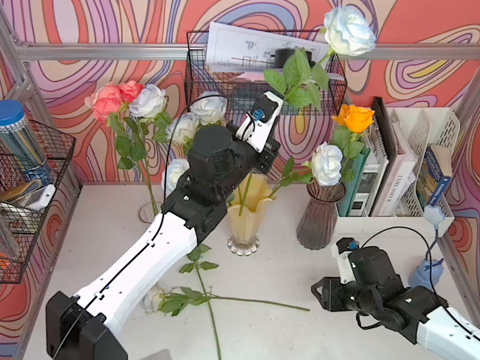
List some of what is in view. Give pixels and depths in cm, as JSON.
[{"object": "blue lid pencil jar", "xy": [7, 119], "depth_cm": 70.6}, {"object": "white pink book", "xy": [405, 167], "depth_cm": 92.4}, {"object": "blue colourful book", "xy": [434, 180], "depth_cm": 101.7}]
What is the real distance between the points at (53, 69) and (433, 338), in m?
1.034
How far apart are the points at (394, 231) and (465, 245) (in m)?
0.502
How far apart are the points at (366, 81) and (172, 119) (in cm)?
56.4
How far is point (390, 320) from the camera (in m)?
0.583
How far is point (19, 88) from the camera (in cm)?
93.2
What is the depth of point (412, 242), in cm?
69.4
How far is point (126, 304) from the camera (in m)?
0.474
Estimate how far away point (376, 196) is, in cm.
97.5
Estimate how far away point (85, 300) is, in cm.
46.0
